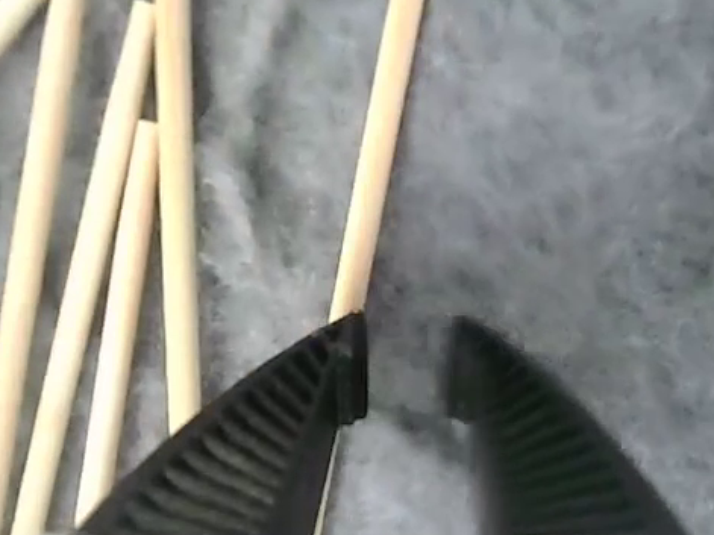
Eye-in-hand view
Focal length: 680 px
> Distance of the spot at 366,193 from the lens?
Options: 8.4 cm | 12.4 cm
12.4 cm
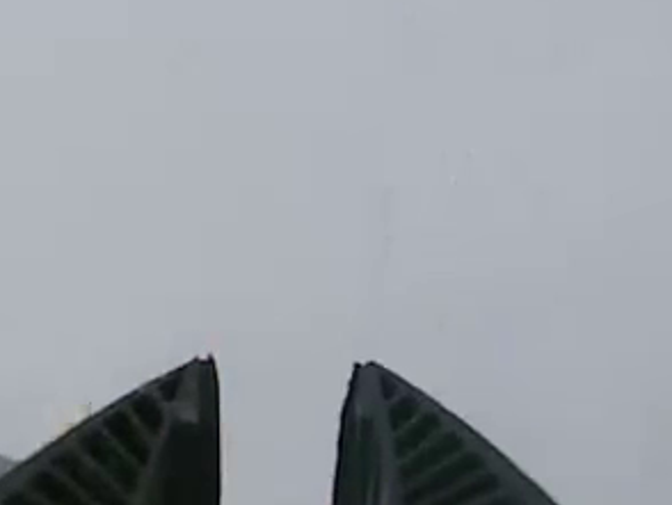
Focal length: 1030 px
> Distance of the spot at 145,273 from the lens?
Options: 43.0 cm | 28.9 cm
43.0 cm
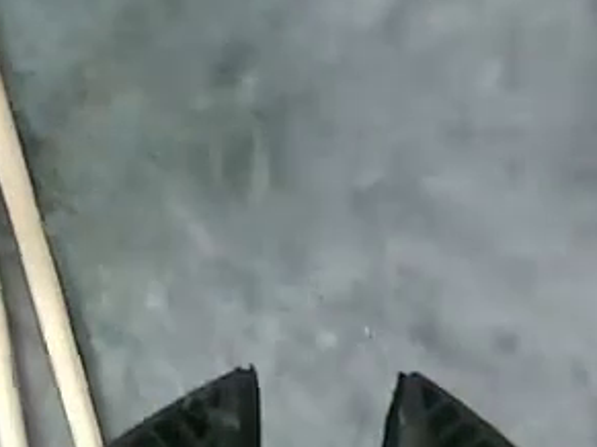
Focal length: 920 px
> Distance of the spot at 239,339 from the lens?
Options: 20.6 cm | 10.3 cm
20.6 cm
